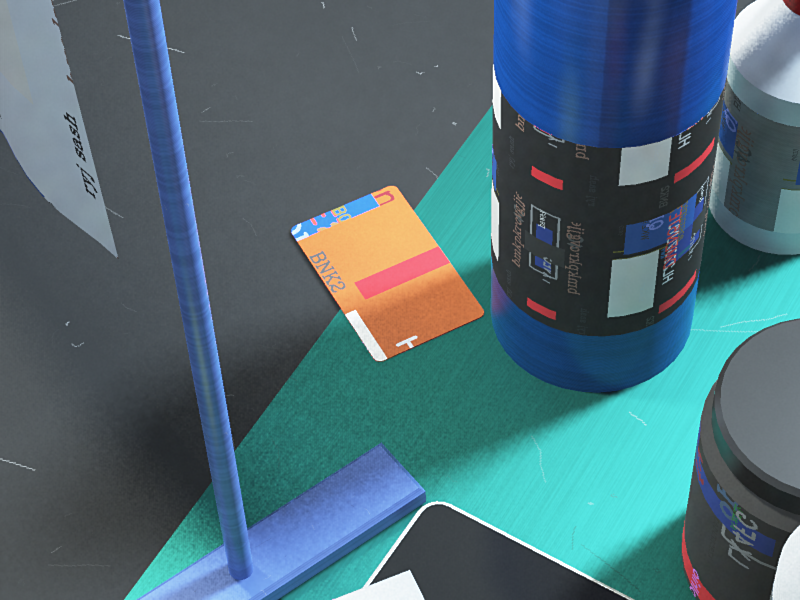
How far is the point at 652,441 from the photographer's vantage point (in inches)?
33.81

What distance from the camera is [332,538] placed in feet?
2.692

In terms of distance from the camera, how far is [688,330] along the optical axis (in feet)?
2.901

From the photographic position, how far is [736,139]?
87.9 cm

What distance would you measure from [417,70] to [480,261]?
12.2 cm

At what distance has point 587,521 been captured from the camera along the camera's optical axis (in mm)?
836

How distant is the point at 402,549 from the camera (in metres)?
0.821

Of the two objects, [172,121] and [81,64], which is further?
[81,64]

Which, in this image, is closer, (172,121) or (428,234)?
(172,121)

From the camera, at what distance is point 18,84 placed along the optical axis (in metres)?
0.759

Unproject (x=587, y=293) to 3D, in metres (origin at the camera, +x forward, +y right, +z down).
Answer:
(0.821, 0.075, -0.003)

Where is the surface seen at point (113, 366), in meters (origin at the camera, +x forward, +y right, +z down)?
(0.892, -0.124, 0.029)

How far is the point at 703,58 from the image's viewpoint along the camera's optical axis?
2.398 feet

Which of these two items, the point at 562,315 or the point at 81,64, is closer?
the point at 562,315

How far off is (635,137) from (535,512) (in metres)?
0.174

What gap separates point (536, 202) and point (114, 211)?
0.784 feet

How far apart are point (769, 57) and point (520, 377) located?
17.0 centimetres

